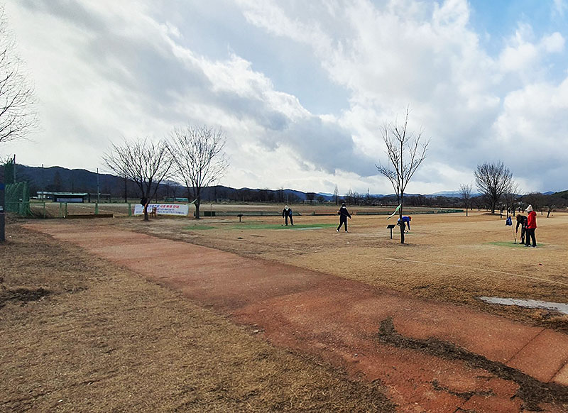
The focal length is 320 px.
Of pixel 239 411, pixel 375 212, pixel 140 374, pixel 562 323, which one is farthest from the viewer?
pixel 375 212

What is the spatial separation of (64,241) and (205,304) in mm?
9964

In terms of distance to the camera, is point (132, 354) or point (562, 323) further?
point (562, 323)

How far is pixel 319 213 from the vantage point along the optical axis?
44.5m

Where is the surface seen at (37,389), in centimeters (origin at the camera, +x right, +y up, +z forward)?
(-216, -160, 283)

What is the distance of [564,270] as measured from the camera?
26.8ft

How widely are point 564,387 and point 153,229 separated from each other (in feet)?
60.9

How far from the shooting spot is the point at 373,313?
4934 millimetres

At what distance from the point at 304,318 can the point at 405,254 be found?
7.12 meters

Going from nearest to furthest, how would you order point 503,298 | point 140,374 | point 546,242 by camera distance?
point 140,374 → point 503,298 → point 546,242

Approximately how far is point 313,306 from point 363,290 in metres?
1.41

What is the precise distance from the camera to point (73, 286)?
6.18 meters

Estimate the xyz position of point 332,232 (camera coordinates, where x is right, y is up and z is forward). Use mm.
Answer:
(2801, -1492, 18578)

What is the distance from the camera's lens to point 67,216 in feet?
81.4

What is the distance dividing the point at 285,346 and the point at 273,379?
2.40ft

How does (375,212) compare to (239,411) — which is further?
(375,212)

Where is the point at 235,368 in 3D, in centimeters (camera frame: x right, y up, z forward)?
(-49, -162, 322)

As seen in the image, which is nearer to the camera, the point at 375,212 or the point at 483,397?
the point at 483,397

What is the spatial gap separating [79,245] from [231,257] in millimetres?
6062

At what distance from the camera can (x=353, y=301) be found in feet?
18.1

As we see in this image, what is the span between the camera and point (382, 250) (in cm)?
1155

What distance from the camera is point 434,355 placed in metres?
3.56

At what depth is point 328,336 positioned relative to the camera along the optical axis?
13.3 ft
